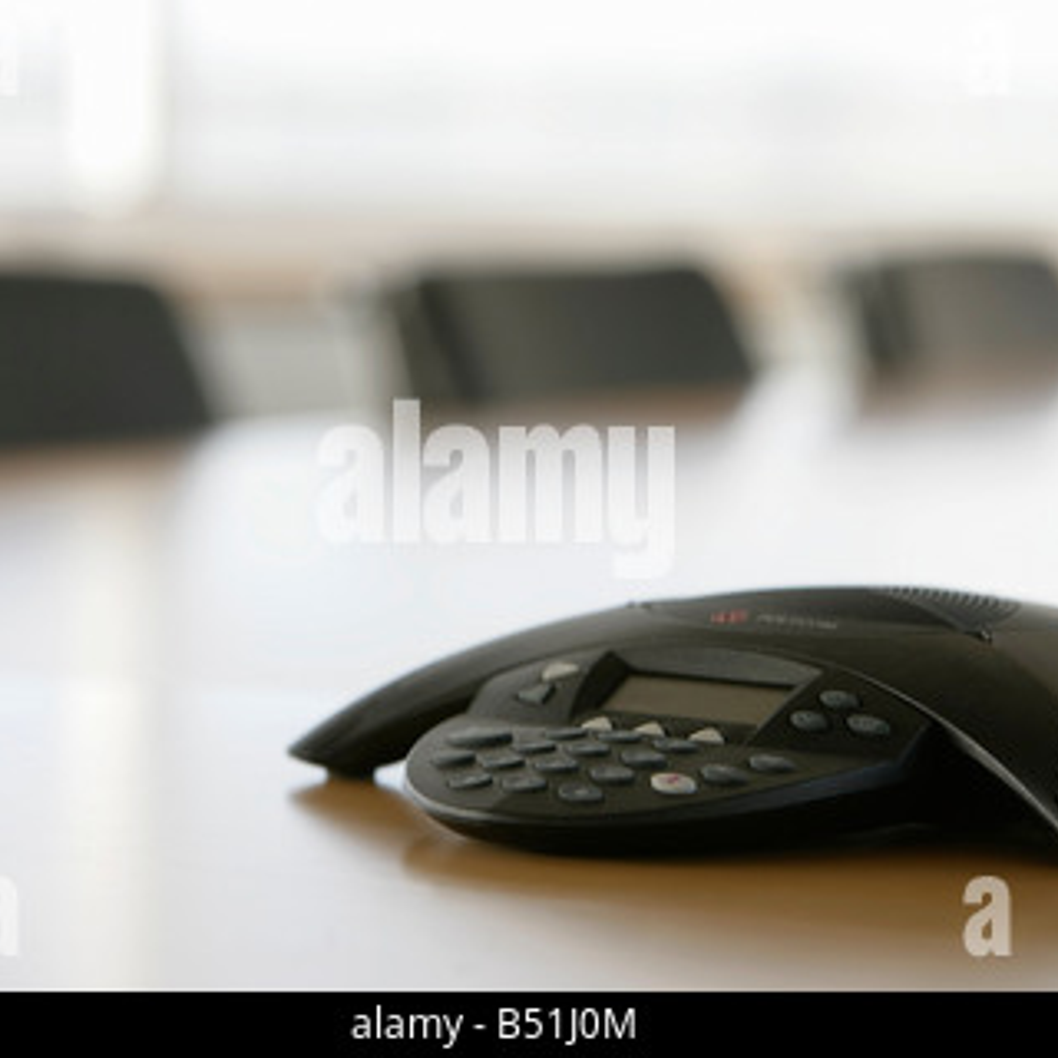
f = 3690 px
Distance to the blurred chair at <563, 332> exceeds distance to the phone keypad at <656, 755> by how much (metres)?
2.76 metres.
How far is the blurred chair at <563, 332> located from the lcd display screen at <695, 699> (metres)?
2.71 metres.
From where this photo was taken, how far away is the lcd display screen at <695, 699> (metres)?
1.43 metres.
How far into the scene is the black conference phone at <781, 729>, counting from the camera (metres)?
1.38 metres.
In this picture, how far from the camera is the surface at <570, 841> (metres)?
1.34 metres.
Depth of the surface at <864, 877> from the viewer (metres)?
1.34 metres.
